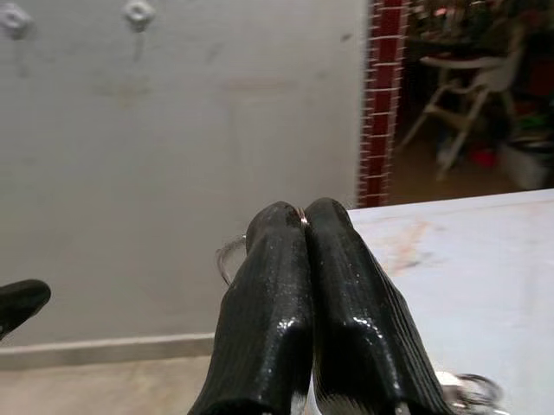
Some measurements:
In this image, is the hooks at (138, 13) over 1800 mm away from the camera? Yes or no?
no
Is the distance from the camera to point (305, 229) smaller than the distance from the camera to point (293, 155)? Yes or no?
yes
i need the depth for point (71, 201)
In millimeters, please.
876
